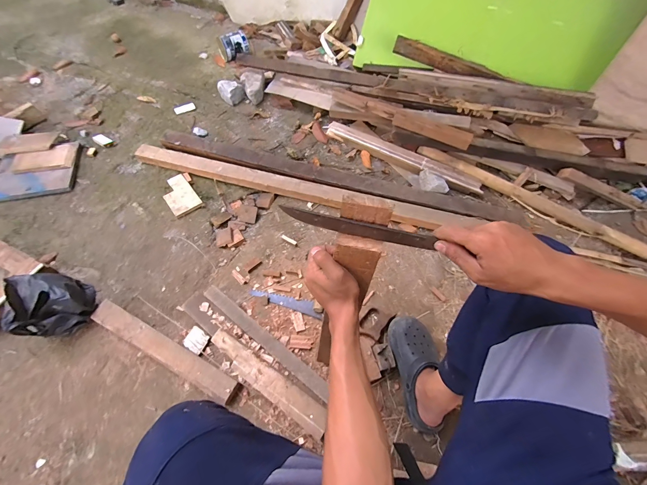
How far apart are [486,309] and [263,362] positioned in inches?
20.25

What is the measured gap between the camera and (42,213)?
100.6 centimetres

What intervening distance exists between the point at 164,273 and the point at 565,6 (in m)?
1.729

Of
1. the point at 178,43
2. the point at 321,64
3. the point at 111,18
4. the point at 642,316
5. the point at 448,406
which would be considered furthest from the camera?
the point at 111,18

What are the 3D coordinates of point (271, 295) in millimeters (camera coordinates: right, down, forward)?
(-156, 161, 888)

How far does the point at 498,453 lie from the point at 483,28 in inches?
61.24

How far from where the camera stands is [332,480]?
311 mm

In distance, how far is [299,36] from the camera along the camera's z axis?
1.464 metres

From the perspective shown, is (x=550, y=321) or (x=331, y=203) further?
(x=331, y=203)

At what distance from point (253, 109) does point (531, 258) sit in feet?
4.263

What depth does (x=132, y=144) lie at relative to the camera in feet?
3.931

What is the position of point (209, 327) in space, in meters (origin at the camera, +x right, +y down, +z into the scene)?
(-0.311, 0.232, 0.804)

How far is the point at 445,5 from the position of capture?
4.103 feet

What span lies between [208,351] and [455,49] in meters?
1.600

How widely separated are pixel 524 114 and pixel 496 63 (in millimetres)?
403

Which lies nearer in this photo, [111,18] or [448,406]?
[448,406]

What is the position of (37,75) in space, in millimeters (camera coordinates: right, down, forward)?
(-1361, -797, 1397)

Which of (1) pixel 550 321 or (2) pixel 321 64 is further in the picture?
(2) pixel 321 64

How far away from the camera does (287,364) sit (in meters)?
0.742

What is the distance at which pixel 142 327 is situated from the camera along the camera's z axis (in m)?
0.800

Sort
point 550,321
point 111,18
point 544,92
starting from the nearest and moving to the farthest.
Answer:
1. point 550,321
2. point 544,92
3. point 111,18

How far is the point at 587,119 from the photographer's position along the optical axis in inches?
43.01

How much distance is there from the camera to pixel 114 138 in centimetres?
119.6
